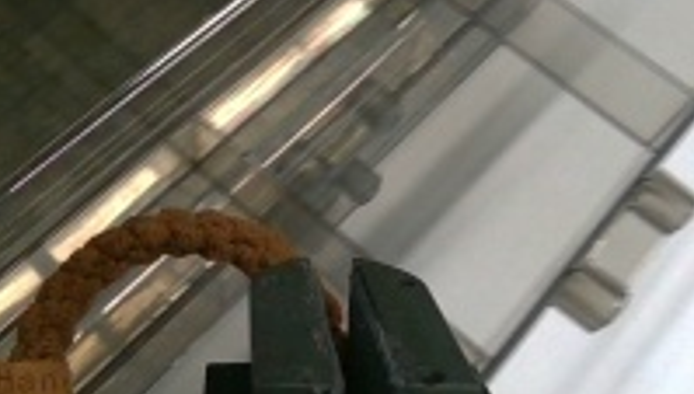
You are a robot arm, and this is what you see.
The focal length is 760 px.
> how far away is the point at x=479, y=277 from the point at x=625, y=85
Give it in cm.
9.5
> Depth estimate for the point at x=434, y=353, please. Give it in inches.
3.3
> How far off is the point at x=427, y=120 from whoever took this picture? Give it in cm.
26.3
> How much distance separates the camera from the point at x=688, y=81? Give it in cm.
28.4
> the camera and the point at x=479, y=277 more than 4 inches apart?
yes
